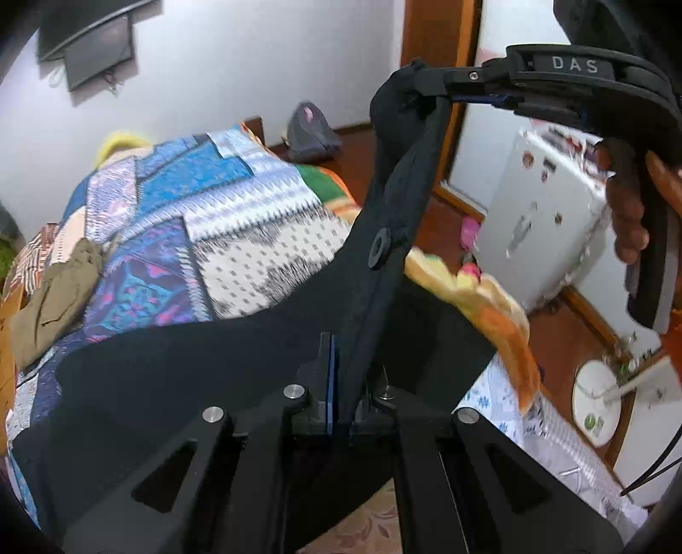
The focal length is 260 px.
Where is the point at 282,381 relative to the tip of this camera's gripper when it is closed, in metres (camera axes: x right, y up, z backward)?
(-0.041, -0.038, -0.036)

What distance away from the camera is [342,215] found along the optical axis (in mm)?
416

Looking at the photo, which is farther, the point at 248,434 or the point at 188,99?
the point at 188,99

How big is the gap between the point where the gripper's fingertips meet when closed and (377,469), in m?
0.097

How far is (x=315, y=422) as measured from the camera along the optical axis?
66 millimetres

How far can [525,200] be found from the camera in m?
0.649

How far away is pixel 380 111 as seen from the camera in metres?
0.139

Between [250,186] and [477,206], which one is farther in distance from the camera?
[477,206]

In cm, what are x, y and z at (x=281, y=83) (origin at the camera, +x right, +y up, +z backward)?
(-38.7, 123.2, -132.2)

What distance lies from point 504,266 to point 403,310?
0.758m

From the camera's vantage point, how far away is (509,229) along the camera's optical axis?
0.756 metres

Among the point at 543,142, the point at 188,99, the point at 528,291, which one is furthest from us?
the point at 188,99

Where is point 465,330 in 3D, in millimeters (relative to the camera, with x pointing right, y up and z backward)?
(133, -59, -258)

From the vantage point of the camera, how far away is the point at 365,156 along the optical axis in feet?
5.462

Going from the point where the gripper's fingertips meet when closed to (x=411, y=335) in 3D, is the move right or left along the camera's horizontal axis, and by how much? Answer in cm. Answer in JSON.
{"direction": "right", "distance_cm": 6.9}

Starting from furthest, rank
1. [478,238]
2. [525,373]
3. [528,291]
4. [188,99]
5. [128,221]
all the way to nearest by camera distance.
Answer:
[188,99], [478,238], [528,291], [128,221], [525,373]

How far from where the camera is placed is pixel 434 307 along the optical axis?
27.8 cm

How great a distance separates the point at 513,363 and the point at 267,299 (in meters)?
0.292

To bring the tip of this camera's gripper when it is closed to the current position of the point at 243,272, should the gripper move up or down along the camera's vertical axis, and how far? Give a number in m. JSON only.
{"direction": "up", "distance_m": 0.039}

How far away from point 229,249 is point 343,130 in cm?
193.4

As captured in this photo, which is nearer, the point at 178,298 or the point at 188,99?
the point at 178,298

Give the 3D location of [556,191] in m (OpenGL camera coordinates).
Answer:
(0.601, 0.235, -0.521)

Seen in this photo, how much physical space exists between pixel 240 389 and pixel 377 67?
7.555 feet

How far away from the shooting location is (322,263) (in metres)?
0.342

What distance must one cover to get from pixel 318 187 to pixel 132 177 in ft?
1.685

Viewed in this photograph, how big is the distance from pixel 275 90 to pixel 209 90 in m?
0.437

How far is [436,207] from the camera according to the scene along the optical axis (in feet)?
4.223
